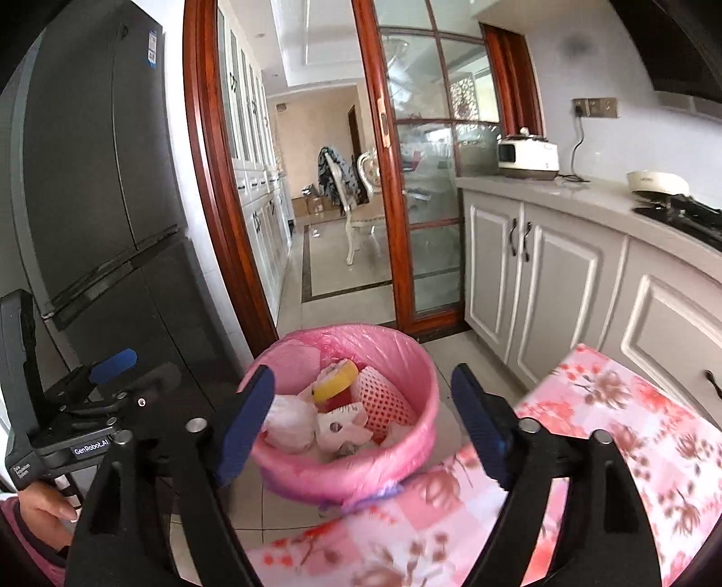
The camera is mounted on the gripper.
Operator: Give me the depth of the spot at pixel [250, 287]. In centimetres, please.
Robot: 116.0 cm from the camera.
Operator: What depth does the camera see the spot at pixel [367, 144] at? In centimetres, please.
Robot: Its depth is about 430.8 cm.
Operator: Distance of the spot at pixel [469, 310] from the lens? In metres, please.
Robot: It's roughly 1.247 m from the lens.
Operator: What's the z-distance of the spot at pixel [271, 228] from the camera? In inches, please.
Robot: I'd say 83.7 in.
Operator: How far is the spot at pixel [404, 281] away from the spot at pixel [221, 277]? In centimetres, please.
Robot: Roughly 82.1 cm.
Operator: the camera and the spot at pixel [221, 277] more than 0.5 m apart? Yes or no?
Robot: Yes.
